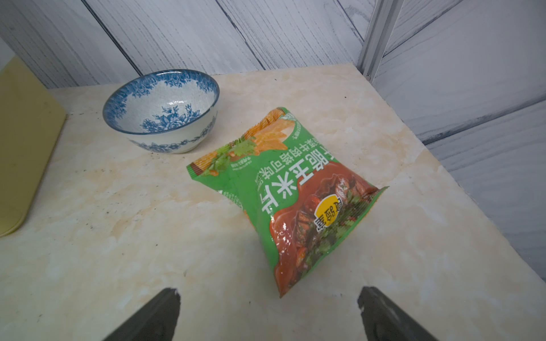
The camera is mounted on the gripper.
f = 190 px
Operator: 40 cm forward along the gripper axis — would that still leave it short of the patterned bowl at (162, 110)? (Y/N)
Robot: N.
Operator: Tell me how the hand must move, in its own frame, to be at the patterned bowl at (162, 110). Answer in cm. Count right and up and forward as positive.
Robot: [-14.2, 5.3, 19.4]
